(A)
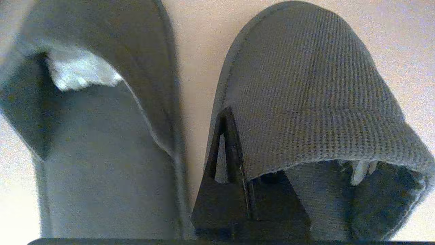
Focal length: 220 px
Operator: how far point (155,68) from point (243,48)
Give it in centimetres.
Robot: approx. 6.8 cm
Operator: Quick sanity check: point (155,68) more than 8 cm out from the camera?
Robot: yes
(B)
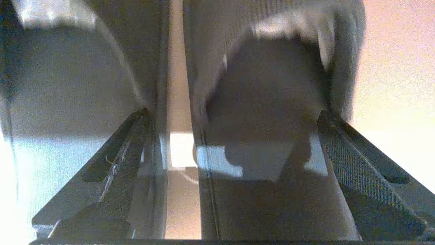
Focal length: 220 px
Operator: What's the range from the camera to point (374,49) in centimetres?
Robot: approx. 14.4 cm
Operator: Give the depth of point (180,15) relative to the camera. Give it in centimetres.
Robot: approx. 14.0 cm
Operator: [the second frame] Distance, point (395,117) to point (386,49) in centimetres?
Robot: approx. 4.5 cm
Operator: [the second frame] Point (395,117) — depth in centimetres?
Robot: approx. 14.0 cm
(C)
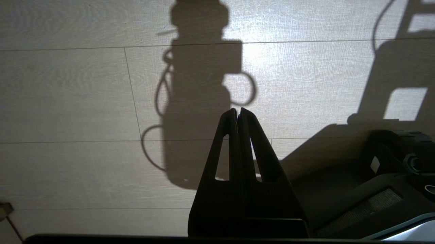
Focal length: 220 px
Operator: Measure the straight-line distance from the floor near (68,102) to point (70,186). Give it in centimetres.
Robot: approx. 22.7 cm
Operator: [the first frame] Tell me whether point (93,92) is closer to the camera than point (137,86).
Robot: no
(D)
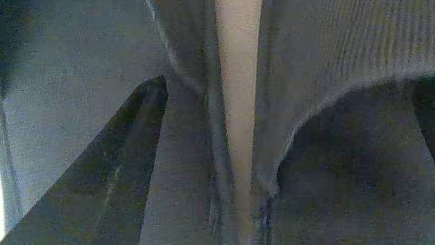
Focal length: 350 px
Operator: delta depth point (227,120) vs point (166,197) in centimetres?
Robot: approx. 3.7 cm
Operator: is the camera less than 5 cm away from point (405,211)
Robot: no
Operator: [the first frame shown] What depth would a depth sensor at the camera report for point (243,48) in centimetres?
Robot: approx. 13.9 cm
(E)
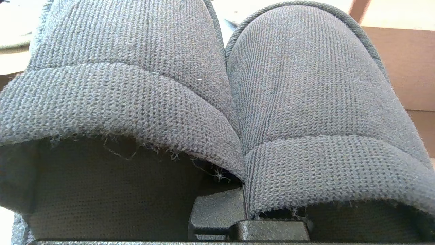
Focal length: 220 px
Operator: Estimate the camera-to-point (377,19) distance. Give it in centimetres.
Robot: approx. 56.5 cm
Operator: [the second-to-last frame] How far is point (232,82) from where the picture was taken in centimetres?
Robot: approx. 16.2 cm
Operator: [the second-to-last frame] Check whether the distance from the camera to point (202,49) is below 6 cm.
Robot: no
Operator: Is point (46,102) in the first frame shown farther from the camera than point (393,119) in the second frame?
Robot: yes
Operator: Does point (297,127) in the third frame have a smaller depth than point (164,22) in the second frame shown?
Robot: no
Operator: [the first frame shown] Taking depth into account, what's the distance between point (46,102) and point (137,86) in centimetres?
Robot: approx. 7.7 cm
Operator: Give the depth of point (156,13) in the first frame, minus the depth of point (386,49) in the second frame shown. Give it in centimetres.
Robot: 2.5 cm
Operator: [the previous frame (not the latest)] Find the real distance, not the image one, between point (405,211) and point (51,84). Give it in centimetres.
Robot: approx. 14.6 cm
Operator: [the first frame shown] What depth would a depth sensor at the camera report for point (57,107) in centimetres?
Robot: approx. 16.5 cm
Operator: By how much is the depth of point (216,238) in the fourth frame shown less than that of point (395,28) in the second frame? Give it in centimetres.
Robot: 2.0 cm
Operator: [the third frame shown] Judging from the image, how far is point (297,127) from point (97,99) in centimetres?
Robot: approx. 41.6 cm
